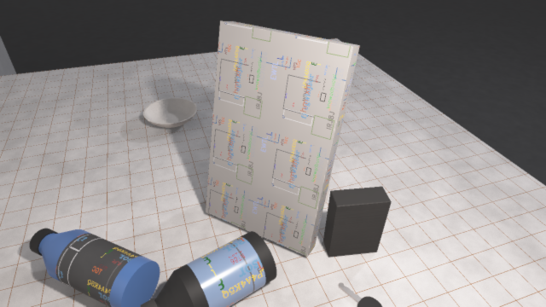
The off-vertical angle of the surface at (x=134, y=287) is 0°.
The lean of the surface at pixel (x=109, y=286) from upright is 42°.
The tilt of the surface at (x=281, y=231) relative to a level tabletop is 75°.
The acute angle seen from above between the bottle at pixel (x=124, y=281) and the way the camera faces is 66°.
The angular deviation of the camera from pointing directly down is 54°.
